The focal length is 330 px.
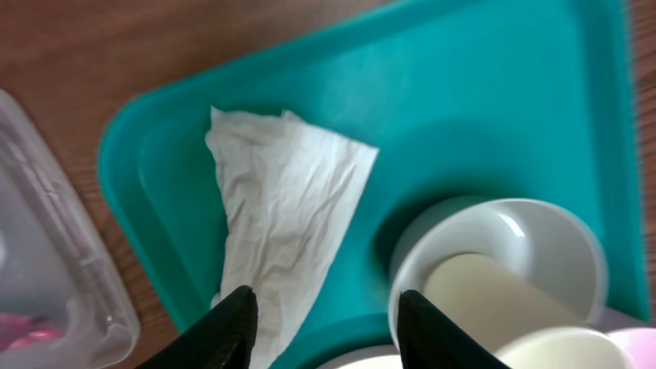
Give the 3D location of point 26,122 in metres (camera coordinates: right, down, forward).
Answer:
(-0.170, -0.035, 0.185)

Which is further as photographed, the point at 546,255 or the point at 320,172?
the point at 546,255

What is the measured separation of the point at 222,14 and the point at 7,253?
19.2 centimetres

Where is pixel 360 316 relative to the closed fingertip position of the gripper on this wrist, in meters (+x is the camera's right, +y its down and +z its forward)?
(0.022, 0.059, 0.139)

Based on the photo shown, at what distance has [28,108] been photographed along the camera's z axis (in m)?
0.189

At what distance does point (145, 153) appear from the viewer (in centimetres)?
19.5

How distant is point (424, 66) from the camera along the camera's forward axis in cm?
19.2

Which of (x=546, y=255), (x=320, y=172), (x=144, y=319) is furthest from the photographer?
(x=144, y=319)

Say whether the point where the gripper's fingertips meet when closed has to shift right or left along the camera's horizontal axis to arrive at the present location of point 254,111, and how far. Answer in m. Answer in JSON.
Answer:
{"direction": "left", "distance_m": 0.043}

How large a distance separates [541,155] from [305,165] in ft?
0.496

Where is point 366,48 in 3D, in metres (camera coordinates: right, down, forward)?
(0.021, -0.077, 0.187)

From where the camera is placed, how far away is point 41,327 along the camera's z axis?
0.211m

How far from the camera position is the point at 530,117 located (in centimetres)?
20.4

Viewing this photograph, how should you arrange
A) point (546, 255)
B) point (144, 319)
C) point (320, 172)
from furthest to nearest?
point (144, 319), point (546, 255), point (320, 172)

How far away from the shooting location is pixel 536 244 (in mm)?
207

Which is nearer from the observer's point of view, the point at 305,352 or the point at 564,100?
the point at 564,100

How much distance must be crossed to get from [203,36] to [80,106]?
83 millimetres

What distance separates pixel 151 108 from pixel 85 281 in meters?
0.124

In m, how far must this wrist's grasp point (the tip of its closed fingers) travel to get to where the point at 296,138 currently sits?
0.108

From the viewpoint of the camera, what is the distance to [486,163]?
210 millimetres

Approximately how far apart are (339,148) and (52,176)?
16.9 cm

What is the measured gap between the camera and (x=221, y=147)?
191 mm

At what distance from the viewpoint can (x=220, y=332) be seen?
6.6 centimetres

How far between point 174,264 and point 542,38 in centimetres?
26.2

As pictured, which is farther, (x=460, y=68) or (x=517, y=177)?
(x=517, y=177)

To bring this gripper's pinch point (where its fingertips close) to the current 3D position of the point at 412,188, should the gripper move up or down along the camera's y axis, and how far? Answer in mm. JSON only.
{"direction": "up", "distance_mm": 32}

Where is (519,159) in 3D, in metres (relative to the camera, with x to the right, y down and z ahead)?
(0.120, -0.017, 0.210)
